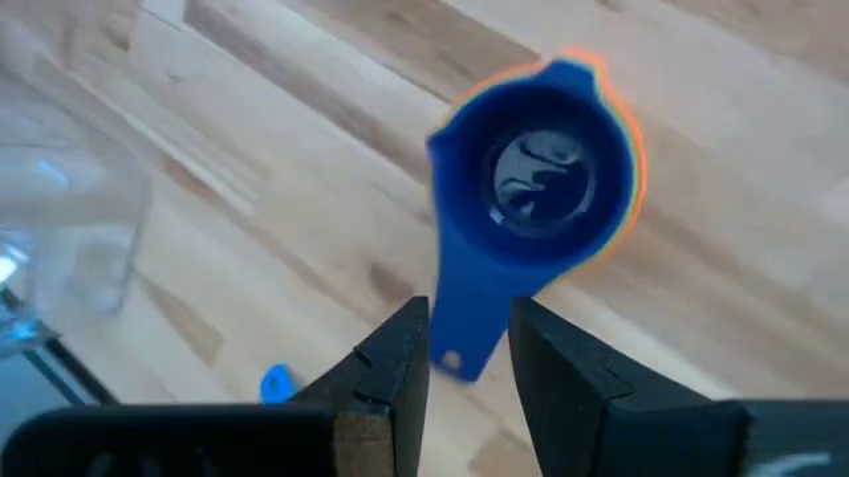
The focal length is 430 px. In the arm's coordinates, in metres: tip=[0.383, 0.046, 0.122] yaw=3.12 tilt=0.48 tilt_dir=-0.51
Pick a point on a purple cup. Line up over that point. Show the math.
Purple cup: pixel (539, 199)
Where the gripper would land: (533, 265)
Gap right in the picture ≈ -0.007 m
Gap up in the picture ≈ 0.024 m
Picture right, in the arm's axes = (cos(yaw), sin(yaw)) = (cos(3.12), sin(3.12)) = (-1.000, 0.022)
Picture up, in the arm's axes = (-sin(yaw), cos(yaw)) = (-0.022, -1.000)
Move = gap right × picture right + gap up × picture up = -0.007 × (-1.000, 0.022) + 0.024 × (-0.022, -1.000) = (0.006, -0.024) m
Target = tip + move = (0.383, 0.046) + (0.006, -0.024) = (0.389, 0.022) m
Length of the move = √(0.006² + (-0.024)²) = 0.025 m
Lined up already (within 0.02 m)? 0.025 ≥ 0.02, so no
